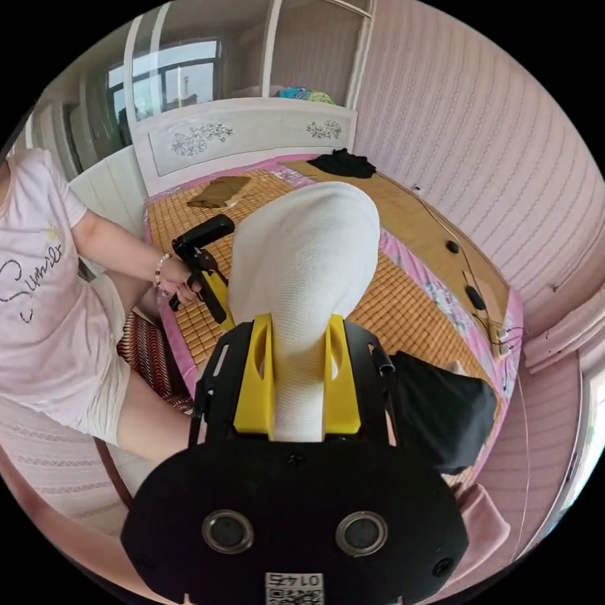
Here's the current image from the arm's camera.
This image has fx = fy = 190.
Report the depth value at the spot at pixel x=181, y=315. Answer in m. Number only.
0.517

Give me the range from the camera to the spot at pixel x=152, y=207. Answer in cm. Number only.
88.7

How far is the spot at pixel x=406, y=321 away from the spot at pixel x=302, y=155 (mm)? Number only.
1640

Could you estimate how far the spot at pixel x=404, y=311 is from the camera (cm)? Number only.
65.0

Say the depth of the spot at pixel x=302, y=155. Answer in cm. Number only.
140.8

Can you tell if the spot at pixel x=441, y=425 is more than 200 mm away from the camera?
yep

